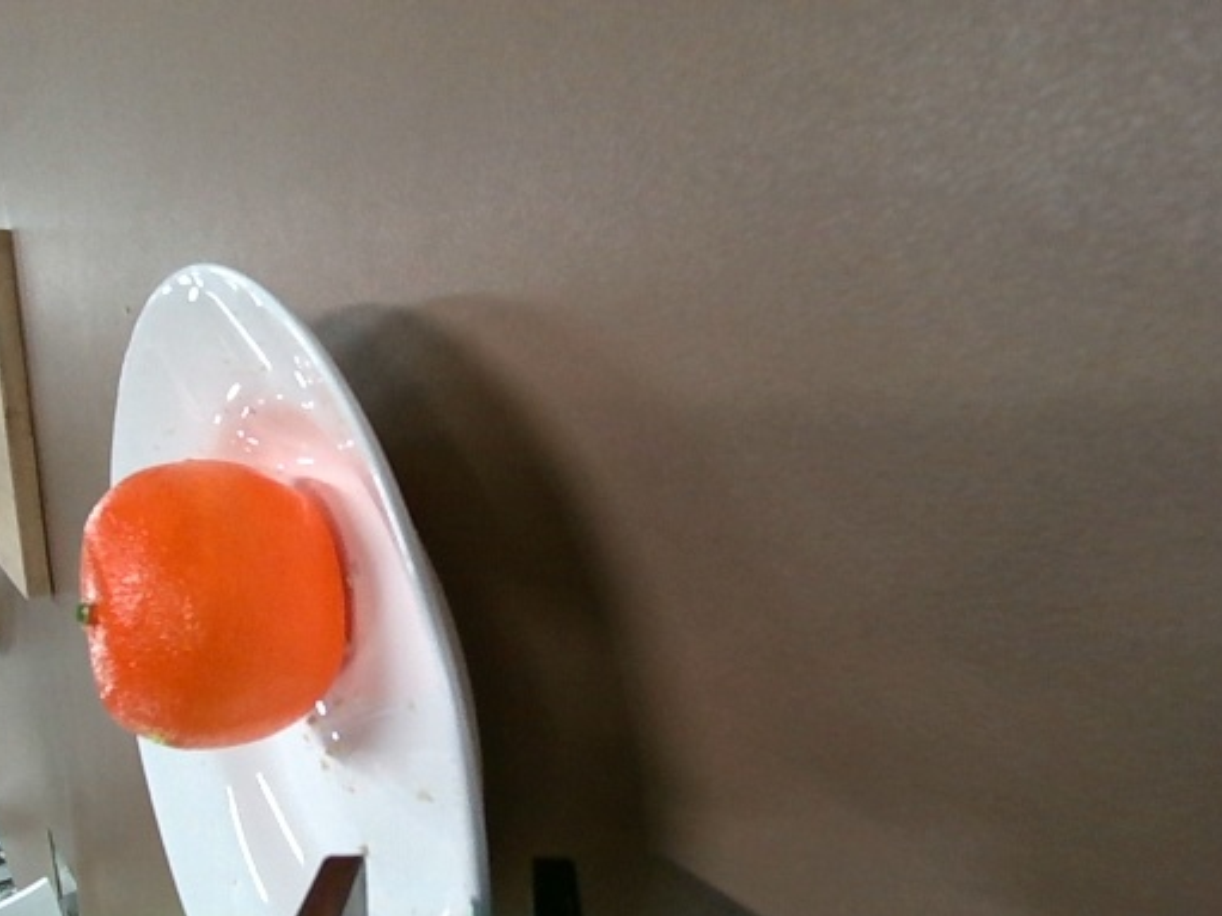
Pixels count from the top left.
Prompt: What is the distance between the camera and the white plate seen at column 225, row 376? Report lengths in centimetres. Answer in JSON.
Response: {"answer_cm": 24.3}

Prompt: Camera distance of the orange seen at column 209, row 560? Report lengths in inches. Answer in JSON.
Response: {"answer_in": 8.2}

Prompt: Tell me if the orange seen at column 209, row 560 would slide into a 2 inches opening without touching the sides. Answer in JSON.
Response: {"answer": false}

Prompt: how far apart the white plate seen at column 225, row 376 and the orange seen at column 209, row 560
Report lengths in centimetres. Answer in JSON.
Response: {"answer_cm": 6.0}

